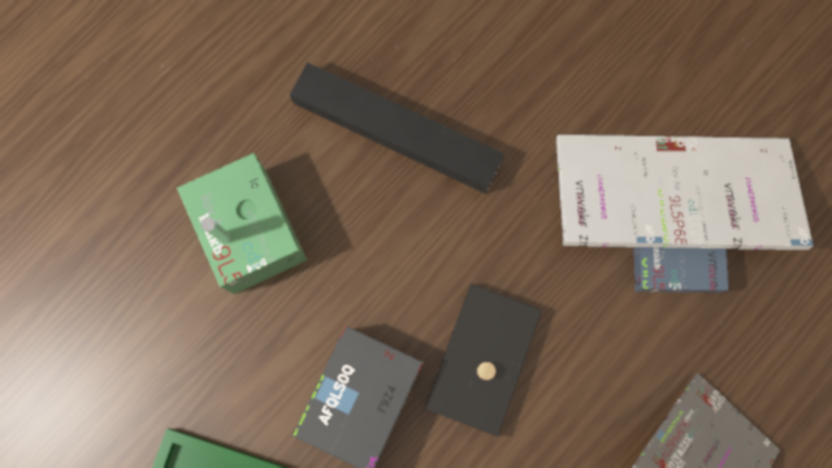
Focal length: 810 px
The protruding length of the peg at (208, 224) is 1.8 inches.
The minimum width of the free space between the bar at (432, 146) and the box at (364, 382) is 5.3 inches.
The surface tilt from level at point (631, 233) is 15 degrees.
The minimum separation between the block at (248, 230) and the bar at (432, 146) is 2.2 inches.
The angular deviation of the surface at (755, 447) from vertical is 63 degrees.
